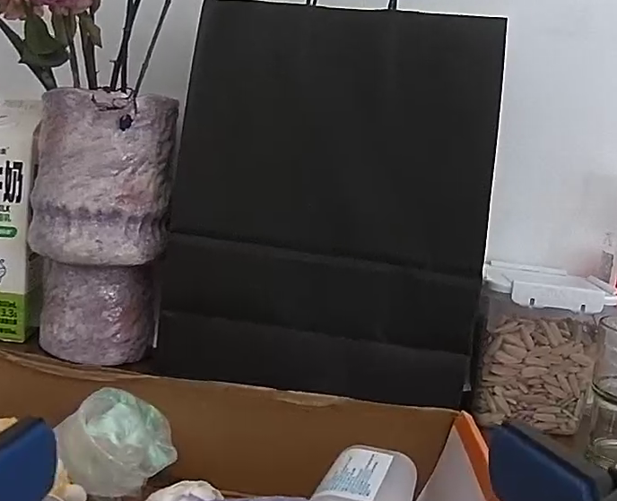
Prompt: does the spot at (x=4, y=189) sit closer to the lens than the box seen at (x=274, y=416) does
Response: No.

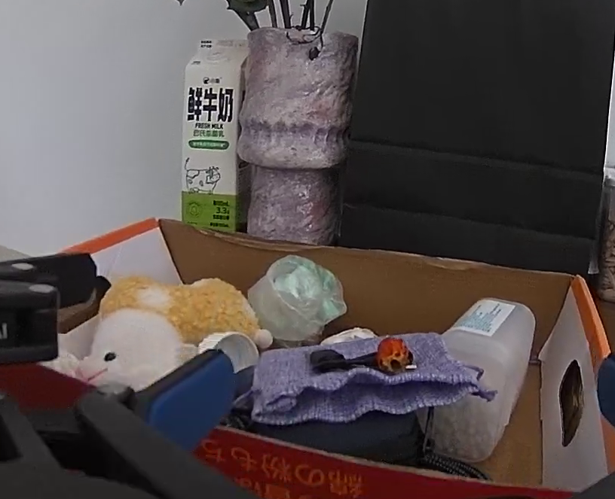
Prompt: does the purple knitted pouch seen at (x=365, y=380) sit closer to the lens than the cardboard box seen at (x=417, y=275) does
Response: Yes.

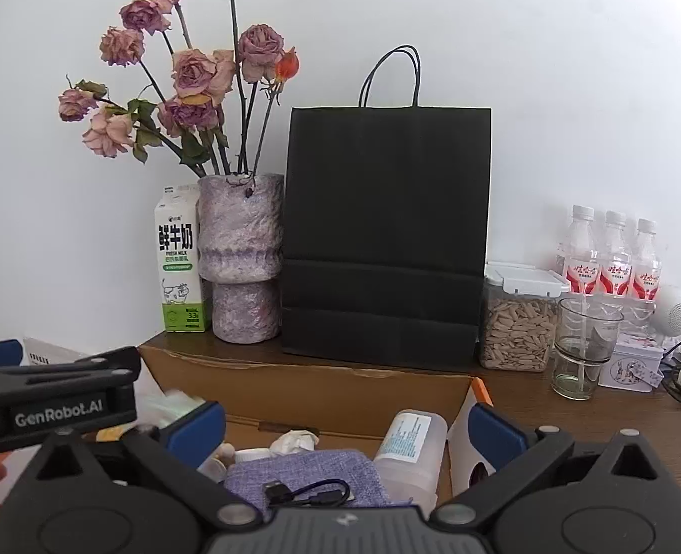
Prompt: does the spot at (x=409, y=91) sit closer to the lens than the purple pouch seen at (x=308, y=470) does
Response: No.

